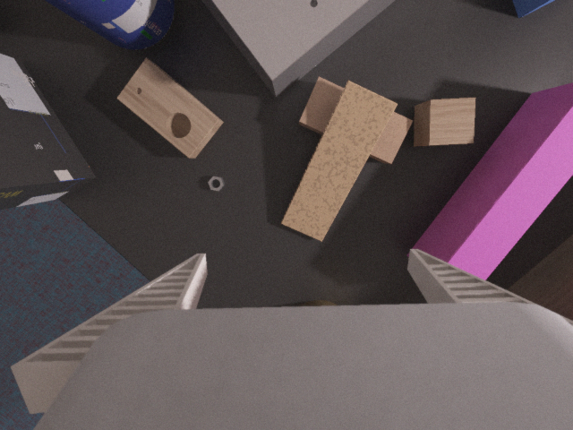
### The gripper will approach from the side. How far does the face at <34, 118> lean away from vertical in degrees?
~0 degrees

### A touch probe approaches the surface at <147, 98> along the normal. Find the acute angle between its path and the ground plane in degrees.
~90 degrees

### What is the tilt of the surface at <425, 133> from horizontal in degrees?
~89 degrees

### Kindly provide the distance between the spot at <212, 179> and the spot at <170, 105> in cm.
~7.3 cm

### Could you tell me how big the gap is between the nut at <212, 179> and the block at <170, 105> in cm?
~2.4 cm

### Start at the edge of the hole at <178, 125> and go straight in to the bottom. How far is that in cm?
~1.5 cm

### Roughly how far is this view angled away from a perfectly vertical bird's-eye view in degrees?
~10 degrees

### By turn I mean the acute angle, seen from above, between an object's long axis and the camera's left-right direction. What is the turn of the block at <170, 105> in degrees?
~40 degrees

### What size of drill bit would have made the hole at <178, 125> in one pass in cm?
~2.2 cm

